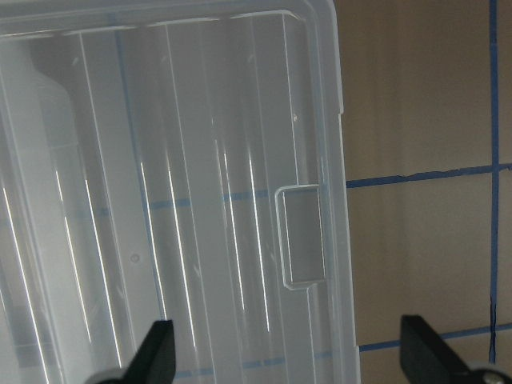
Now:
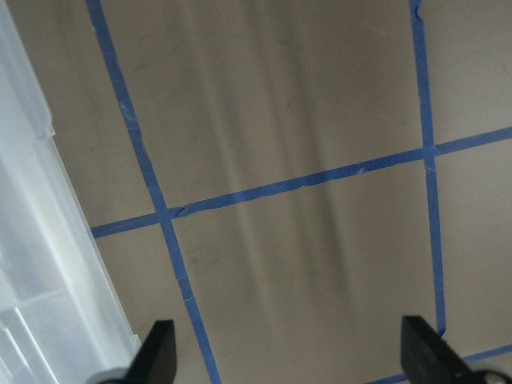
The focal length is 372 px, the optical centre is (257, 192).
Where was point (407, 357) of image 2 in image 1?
on the gripper
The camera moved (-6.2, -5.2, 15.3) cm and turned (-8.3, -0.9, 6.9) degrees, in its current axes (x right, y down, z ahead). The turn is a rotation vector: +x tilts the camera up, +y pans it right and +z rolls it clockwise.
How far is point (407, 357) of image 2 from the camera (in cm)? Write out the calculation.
Same point in image 1: it moves with the camera, so can't triangulate
Depth ≈ 13.9 cm
